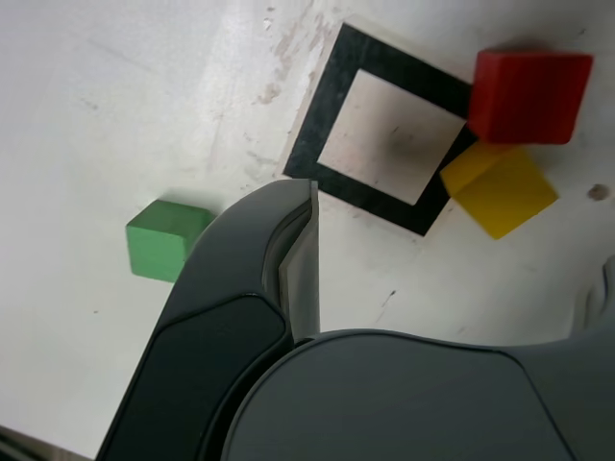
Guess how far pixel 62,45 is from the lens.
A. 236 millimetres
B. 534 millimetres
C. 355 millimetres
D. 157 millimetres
A
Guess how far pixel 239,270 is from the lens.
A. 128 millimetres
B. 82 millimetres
B
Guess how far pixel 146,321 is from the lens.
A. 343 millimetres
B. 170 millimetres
A
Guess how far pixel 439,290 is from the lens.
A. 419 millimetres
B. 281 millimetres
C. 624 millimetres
B
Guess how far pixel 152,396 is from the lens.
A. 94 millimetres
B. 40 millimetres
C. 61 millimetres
C
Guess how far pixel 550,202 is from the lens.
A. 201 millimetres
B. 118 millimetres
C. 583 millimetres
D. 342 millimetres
A
